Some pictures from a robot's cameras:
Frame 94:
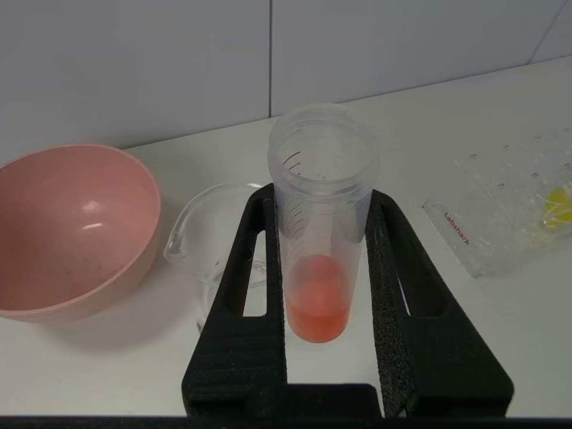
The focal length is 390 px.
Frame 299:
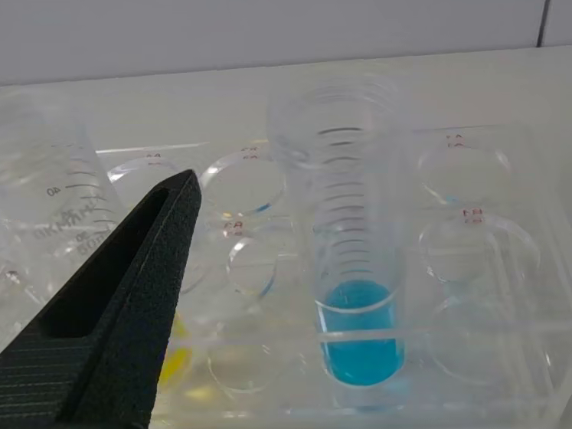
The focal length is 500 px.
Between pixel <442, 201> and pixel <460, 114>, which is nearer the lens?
pixel <442, 201>
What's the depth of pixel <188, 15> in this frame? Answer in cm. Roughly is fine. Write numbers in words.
thirty-four centimetres
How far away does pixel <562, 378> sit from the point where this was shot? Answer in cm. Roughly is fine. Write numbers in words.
eighteen centimetres
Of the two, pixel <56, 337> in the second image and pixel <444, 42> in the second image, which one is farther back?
pixel <444, 42> in the second image
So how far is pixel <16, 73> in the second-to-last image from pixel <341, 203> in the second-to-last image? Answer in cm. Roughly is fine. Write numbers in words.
thirty-four centimetres
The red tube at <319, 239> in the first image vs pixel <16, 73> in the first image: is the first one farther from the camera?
no
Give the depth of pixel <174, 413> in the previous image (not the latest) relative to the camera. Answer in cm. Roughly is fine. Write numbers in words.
twenty-eight centimetres
